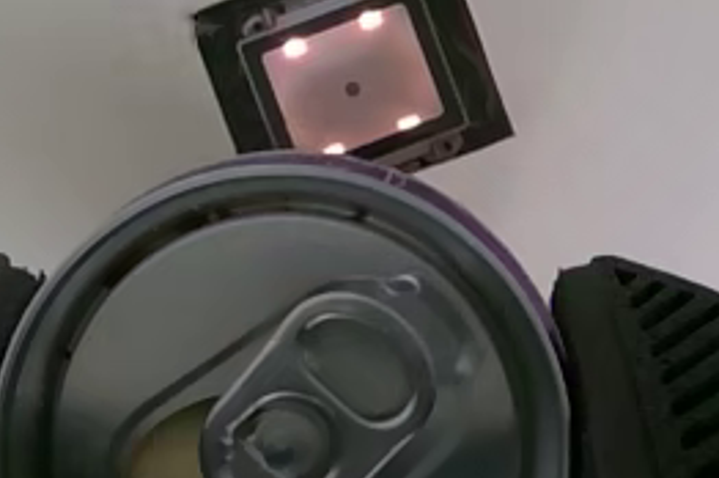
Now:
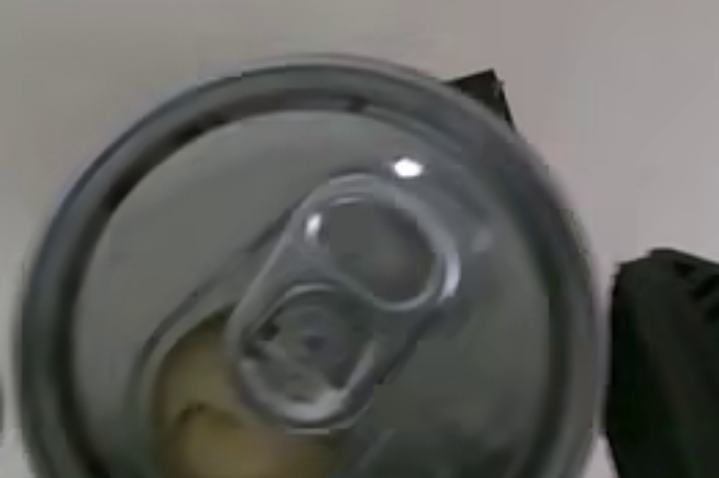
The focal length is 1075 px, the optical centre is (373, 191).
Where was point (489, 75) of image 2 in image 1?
out of view
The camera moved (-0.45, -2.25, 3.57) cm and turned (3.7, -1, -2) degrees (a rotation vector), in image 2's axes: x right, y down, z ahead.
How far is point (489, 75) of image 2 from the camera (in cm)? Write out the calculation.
Same point in image 1: out of view, so can't triangulate
Depth by eye: about 25.1 cm
